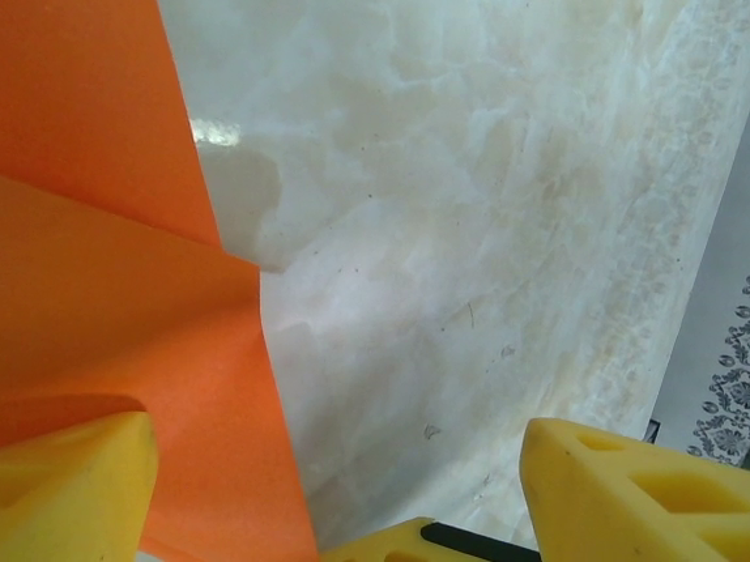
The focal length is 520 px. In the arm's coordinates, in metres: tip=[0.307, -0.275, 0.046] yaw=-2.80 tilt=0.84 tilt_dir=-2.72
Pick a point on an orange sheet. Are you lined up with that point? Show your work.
Orange sheet: at (76, 313)
Spot straight below the gripper: (260, 387)
Gap right in the picture ~ -0.031 m
Gap up in the picture ~ 0.030 m
Picture right, in the arm's axes = (cos(yaw), sin(yaw)) = (cos(-2.80), sin(-2.80)) = (-0.942, -0.335)
Picture up, in the arm's axes = (-sin(yaw), cos(yaw)) = (0.335, -0.942)
Move = gap right * picture right + gap up * picture up = -0.031 * (-0.942, -0.335) + 0.030 * (0.335, -0.942) = (0.039, -0.018) m
Goal = tip + move = (0.307, -0.275) + (0.039, -0.018) = (0.346, -0.293) m
Distance to move = sqrt(0.039**2 + (-0.018)**2) = 0.043 m
Lined up (within 0.02 m)? 0.043 >= 0.02, so no
